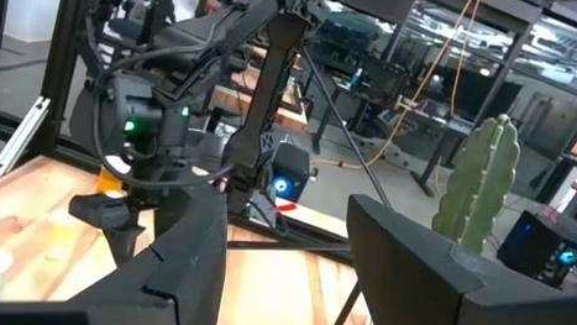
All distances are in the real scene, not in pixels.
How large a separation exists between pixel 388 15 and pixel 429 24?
0.449m

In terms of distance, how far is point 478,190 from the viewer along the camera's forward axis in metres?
0.507

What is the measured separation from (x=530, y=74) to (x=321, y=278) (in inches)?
190.33

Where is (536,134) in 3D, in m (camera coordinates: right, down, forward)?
(2.814, -0.328, 4.729)

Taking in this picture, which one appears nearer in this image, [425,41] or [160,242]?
[160,242]

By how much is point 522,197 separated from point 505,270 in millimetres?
5569

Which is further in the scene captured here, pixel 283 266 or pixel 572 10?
pixel 572 10

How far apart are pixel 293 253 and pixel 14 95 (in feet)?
9.291

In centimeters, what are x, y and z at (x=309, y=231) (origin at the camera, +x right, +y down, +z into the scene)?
(3.9, 13.2, 78.2)

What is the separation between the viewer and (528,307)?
0.051m

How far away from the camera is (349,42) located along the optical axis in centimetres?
442.5

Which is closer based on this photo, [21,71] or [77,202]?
[77,202]

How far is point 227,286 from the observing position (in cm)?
57.1

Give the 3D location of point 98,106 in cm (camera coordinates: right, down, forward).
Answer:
(-17.3, -5.0, 34.8)

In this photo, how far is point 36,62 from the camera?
3.501m

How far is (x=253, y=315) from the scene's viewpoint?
0.540 meters

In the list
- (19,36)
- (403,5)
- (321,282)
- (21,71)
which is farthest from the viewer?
(403,5)

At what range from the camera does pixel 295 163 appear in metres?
2.184

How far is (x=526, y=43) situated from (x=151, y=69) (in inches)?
199.84

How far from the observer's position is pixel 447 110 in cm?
449.0

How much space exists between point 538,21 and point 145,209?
16.797 feet

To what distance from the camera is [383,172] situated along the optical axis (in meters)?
4.538

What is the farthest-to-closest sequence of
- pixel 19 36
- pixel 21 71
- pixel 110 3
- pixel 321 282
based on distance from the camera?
1. pixel 19 36
2. pixel 21 71
3. pixel 110 3
4. pixel 321 282
